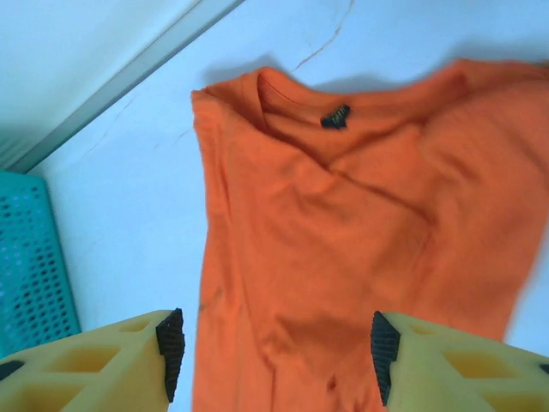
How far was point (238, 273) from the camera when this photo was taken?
293 mm

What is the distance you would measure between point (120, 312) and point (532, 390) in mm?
446

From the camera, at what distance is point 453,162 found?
0.193 meters

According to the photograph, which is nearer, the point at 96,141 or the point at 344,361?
the point at 344,361

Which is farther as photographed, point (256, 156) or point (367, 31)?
point (256, 156)

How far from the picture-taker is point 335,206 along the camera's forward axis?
238mm

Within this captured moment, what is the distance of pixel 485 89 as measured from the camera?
0.597 feet

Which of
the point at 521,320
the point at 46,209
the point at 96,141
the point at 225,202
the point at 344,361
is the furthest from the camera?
the point at 46,209

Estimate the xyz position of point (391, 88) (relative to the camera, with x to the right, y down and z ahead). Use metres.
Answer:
(0.074, -0.073, 0.209)

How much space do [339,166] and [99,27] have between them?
250 millimetres

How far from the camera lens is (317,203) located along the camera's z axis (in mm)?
245

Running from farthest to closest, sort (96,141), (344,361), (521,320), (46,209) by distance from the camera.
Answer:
(46,209) → (96,141) → (344,361) → (521,320)

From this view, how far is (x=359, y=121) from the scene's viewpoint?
22.1cm

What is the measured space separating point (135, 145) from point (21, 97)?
0.495 feet

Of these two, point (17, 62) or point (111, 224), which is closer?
point (17, 62)

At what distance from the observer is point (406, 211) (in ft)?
0.695

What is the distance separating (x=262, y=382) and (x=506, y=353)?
0.862 feet

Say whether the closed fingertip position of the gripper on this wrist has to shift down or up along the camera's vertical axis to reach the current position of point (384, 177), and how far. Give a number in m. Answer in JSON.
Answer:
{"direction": "up", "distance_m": 0.052}

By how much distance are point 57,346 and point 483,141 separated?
20.6 cm

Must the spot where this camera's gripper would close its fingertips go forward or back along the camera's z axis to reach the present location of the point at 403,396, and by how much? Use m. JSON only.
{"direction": "back", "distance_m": 0.021}

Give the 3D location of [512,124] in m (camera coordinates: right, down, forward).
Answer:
(0.126, -0.043, 0.175)

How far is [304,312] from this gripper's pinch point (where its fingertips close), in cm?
17.8

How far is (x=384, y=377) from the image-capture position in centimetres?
8.5

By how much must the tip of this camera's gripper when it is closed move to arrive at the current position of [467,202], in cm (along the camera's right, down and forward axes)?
(11.0, -3.5, 9.8)

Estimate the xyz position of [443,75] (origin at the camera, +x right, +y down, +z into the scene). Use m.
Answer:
(0.098, -0.075, 0.192)

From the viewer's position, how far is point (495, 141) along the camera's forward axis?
180mm

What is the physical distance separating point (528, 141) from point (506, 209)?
1.45 inches
